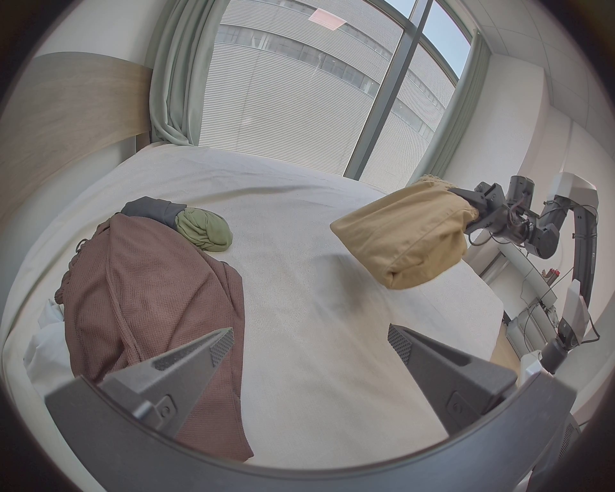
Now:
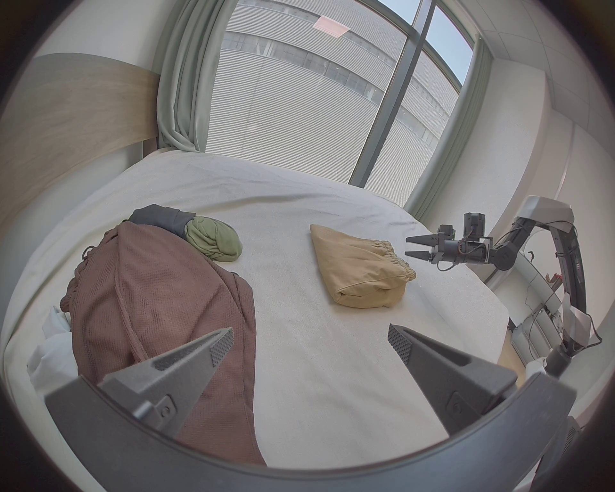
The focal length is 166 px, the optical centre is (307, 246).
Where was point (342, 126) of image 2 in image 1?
[337, 118]
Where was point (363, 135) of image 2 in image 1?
[358, 128]
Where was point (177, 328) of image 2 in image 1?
[166, 315]
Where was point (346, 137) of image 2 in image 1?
[341, 130]
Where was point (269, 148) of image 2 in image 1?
[263, 140]
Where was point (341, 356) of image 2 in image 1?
[330, 344]
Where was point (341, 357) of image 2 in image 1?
[330, 345]
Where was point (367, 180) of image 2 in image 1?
[362, 173]
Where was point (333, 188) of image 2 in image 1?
[327, 180]
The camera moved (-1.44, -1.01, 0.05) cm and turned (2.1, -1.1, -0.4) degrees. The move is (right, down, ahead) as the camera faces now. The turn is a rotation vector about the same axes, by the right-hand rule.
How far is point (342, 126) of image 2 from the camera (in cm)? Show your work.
Same point in image 1: (337, 118)
Lens distortion: too large to triangulate
Estimated depth: about 114.4 cm
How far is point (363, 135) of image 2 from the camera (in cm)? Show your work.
Same point in image 1: (358, 128)
Lens distortion: too large to triangulate
Estimated depth: about 124.9 cm
